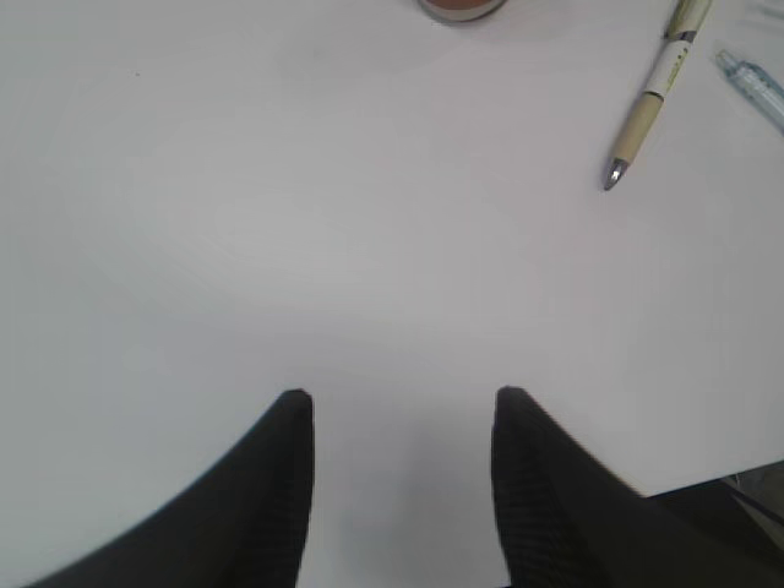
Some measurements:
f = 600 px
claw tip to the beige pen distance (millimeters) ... 243
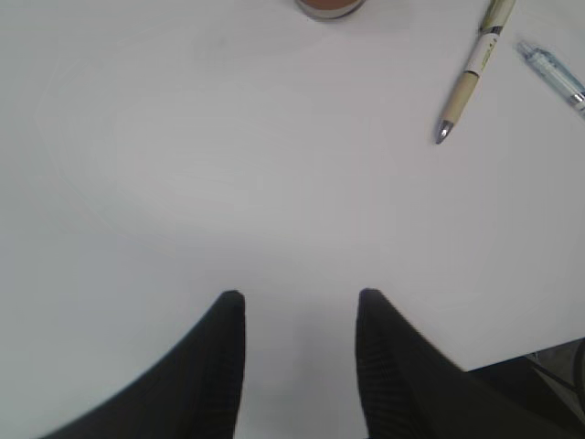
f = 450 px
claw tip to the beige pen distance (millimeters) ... 253
